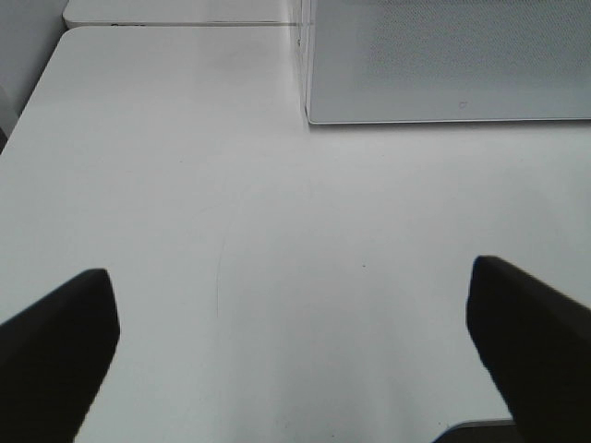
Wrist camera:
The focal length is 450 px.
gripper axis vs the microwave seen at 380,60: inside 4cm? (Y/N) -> N.
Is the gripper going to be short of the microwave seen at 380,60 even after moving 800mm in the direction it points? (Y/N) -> N.
